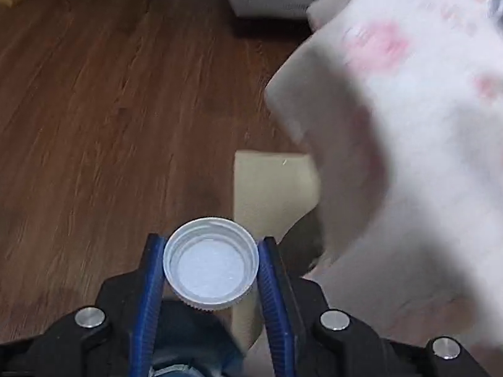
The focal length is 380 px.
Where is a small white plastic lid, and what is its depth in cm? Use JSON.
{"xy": [211, 255], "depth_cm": 12.3}
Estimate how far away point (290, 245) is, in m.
0.546
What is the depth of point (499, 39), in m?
0.251
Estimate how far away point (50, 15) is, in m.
1.230
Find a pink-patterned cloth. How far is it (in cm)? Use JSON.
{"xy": [486, 222], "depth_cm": 12.6}
